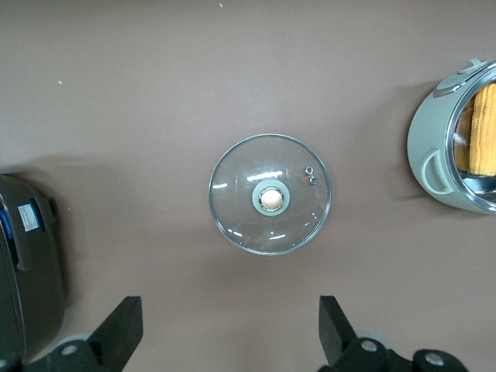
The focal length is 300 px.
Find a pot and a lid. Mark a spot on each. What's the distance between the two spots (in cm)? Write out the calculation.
Pot: pixel (445, 146), depth ~ 44.8 cm
Lid: pixel (270, 194), depth ~ 55.8 cm
Difference across the image ~ 26.7 cm
Depth difference = 55.8 - 44.8 = 11.0 cm
Total distance = sqrt(difference across the image**2 + depth difference**2) = sqrt(26.7**2 + 11.0**2) = 28.9 cm
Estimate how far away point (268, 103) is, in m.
0.569
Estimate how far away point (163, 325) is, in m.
0.626
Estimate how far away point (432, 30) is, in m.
0.549
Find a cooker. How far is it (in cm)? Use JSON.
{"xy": [27, 278], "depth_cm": 48.9}
